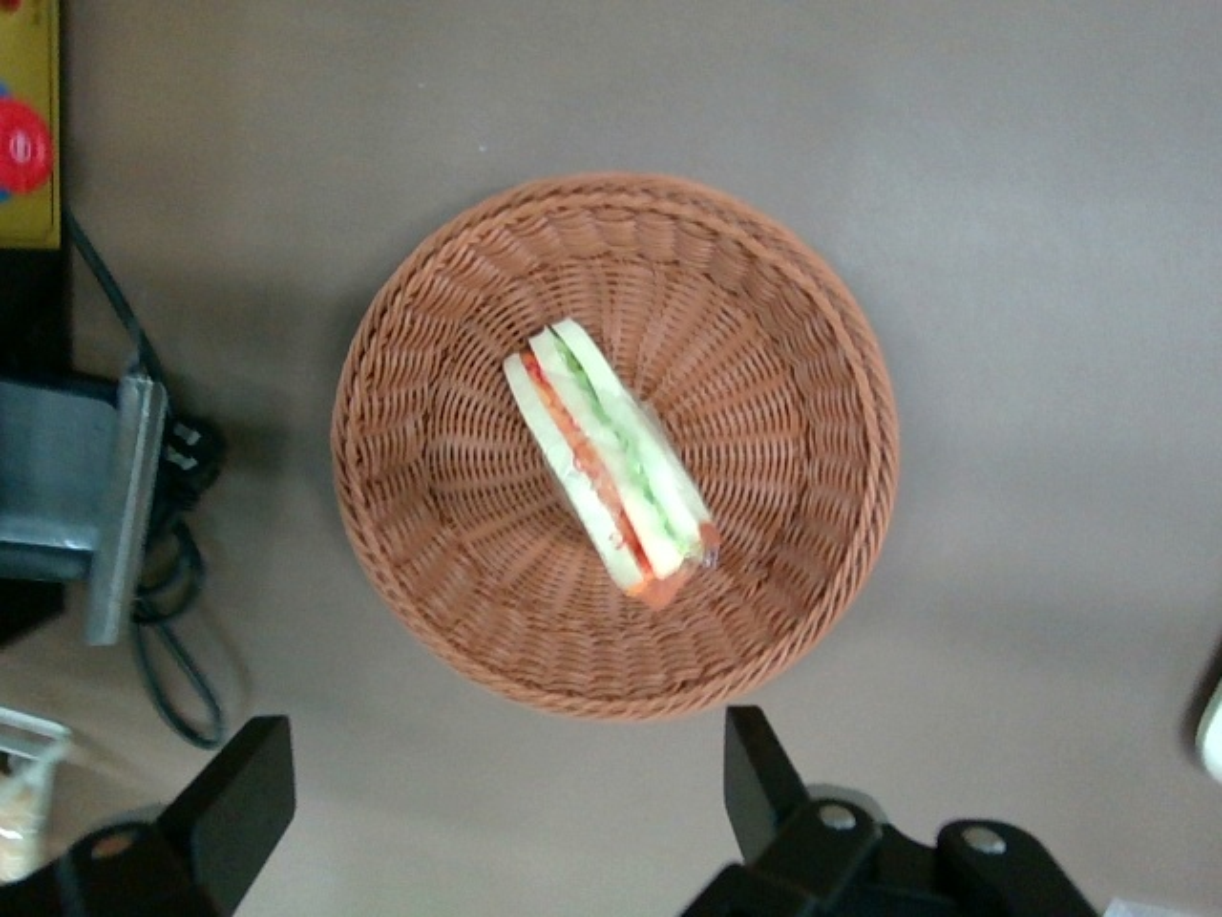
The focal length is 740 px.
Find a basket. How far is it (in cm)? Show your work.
Location: (802, 342)
Edges: (333, 447), (898, 447)
Size in the image = 898 - 333 = 565 px
Real size ~ 29.1 cm
Distance = focal length * real size / size in the image = 740 * 29.1 / 565 = 38.1 cm
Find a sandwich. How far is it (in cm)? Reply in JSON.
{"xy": [611, 463], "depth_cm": 34.0}
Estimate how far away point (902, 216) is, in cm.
39.6
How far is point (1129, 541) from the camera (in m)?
0.440
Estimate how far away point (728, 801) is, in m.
0.146
